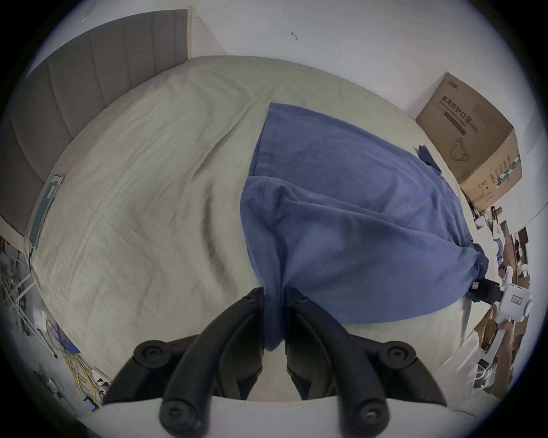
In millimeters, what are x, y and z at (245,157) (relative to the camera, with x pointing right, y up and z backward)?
(-36, 78, -192)

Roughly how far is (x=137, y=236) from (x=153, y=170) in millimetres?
88

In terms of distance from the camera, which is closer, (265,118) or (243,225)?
(243,225)

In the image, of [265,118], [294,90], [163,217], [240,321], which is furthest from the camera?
[294,90]

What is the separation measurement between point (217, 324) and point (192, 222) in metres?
0.108

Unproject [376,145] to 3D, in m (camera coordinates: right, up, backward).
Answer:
(0.210, 0.154, -0.268)

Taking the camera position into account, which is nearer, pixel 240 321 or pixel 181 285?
pixel 240 321

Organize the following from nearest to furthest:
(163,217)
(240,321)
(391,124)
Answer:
(240,321) → (163,217) → (391,124)

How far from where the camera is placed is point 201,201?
0.514 feet

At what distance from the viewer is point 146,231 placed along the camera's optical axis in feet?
0.431

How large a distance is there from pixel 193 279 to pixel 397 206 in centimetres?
28.5

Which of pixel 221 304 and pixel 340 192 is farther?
pixel 340 192

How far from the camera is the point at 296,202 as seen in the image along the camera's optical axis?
0.516 ft

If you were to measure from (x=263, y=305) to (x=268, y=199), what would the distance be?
0.100m

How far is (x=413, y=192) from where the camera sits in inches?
9.17

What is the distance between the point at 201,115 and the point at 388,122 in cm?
56.1

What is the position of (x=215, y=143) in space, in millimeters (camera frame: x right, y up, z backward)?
(-79, 104, -196)

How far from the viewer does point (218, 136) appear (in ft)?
0.667

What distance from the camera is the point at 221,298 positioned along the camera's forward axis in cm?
12.1

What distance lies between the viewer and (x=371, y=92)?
605mm

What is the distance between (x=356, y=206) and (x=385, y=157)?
16.6 centimetres

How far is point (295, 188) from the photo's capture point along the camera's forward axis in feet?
0.571

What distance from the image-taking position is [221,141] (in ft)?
0.653
